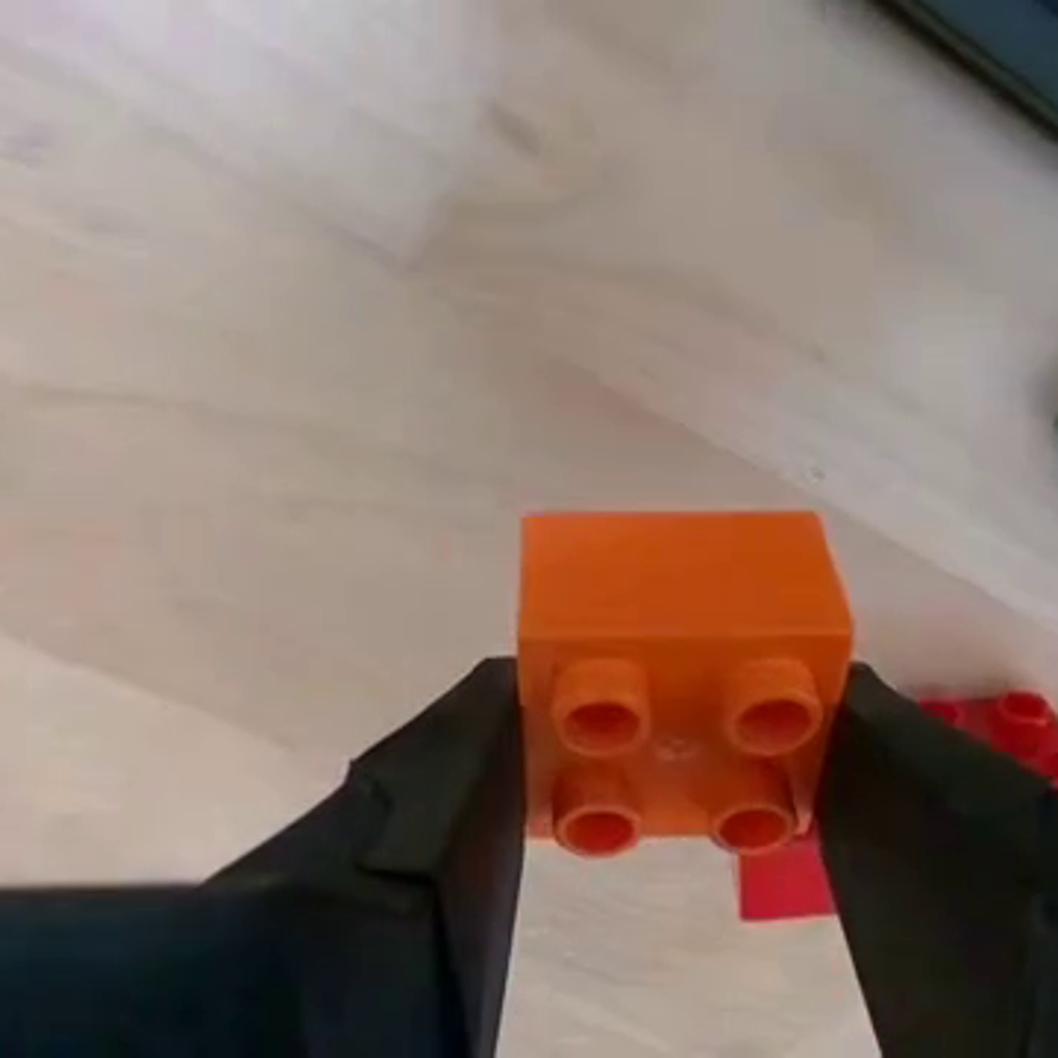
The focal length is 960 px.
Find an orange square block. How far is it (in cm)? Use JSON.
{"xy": [686, 615], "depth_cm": 9.0}
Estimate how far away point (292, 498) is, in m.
0.16
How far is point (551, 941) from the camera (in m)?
0.21
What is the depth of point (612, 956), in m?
0.22
